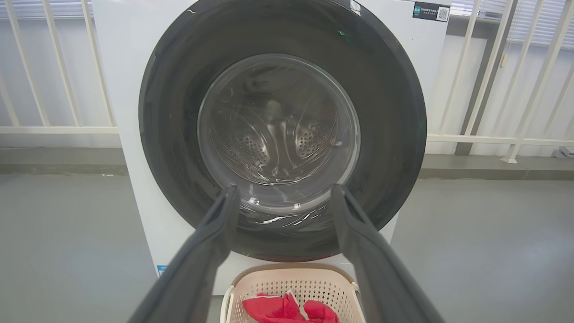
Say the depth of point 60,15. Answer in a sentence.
The distance from the camera to point 60,15 is 46 in.
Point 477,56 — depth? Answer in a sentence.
By my estimate, point 477,56 is 57 in from the camera.
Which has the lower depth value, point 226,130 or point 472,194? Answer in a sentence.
Out of point 226,130 and point 472,194, closest to the camera is point 226,130.
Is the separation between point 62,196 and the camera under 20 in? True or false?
false
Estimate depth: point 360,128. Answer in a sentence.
From the lens, point 360,128 is about 17 in away.
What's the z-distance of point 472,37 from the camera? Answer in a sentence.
Point 472,37 sits 56 in from the camera.
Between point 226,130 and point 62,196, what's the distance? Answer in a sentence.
The distance from point 226,130 to point 62,196 is 47 in.
